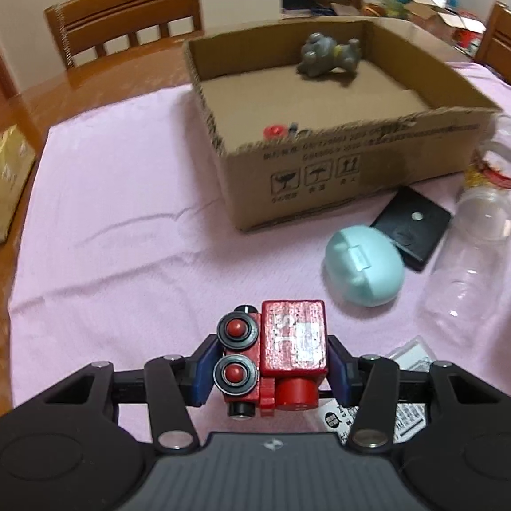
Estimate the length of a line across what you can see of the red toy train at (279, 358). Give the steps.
True size ≈ 4.3 cm
Edge pixels: (219, 360), (326, 357)
Apparent size = √((326 − 219)² + (360 − 357)²) = 107 px
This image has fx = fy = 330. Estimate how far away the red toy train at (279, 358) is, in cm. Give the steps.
Distance = focal length × true size / apparent size = 330 × 4.3 / 107 = 13.3 cm
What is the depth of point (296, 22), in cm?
32.7
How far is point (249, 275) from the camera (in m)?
0.226
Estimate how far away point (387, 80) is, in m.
0.351
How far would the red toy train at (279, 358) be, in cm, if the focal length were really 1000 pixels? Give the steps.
Distance = focal length × true size / apparent size = 1000 × 4.3 / 107 = 40.2 cm
